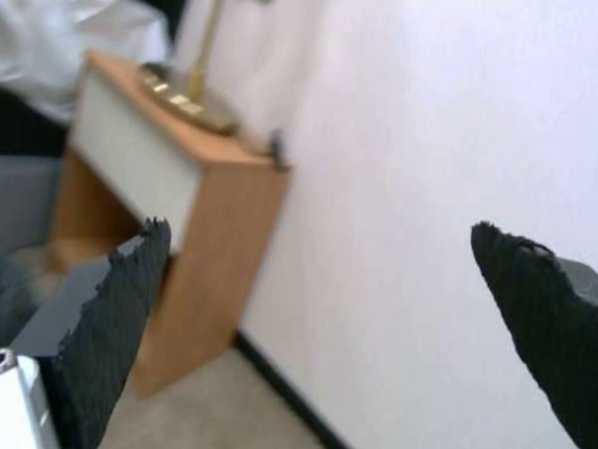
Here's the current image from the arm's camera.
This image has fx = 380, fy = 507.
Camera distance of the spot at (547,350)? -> 3.6 inches
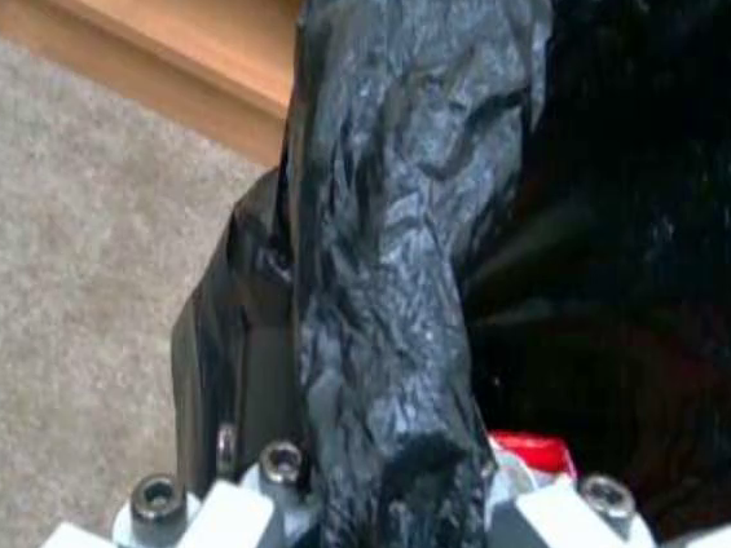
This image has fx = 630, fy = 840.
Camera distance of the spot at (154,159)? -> 23.0 inches
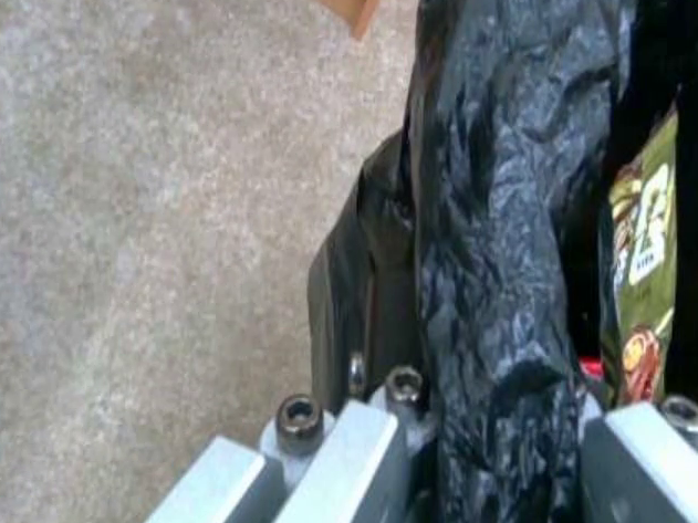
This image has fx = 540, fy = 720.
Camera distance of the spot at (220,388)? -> 16.2 inches
